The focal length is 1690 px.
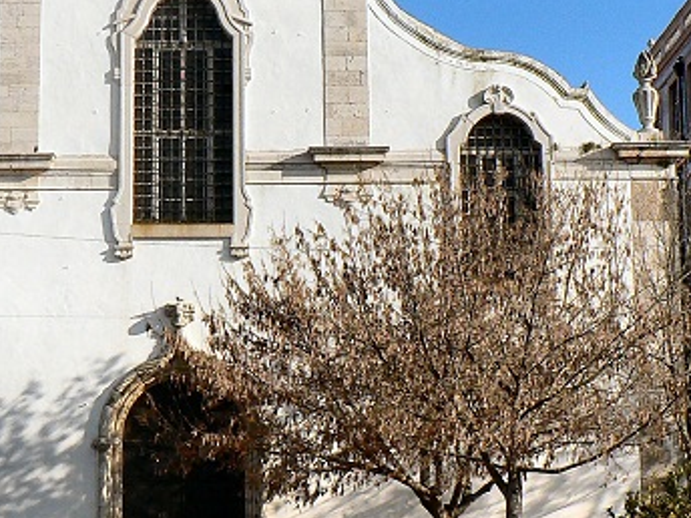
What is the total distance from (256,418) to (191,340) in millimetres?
3762

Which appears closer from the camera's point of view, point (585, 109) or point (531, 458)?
point (531, 458)

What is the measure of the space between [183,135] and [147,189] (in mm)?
1173

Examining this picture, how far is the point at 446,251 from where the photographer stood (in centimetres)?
2503

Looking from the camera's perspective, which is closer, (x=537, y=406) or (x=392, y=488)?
(x=537, y=406)

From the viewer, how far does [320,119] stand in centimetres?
3009

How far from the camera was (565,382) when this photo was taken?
23.5 m

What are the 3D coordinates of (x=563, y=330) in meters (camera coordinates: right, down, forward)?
(3.01, 0.99, 23.76)

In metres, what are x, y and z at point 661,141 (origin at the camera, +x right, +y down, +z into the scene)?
(5.57, -2.08, 30.41)

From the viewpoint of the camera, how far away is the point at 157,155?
3002cm

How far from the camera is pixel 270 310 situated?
2589 centimetres

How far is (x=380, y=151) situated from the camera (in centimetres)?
2971

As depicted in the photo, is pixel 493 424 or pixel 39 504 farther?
pixel 39 504

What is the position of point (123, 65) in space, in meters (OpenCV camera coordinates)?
(-3.97, -3.48, 30.11)

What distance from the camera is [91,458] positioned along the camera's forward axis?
1134 inches

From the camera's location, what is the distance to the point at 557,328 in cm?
2374

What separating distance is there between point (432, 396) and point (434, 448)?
2.69 ft

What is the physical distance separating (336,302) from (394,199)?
11.8 feet

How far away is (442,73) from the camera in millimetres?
30530

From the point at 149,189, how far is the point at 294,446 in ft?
22.9

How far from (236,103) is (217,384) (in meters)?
6.24
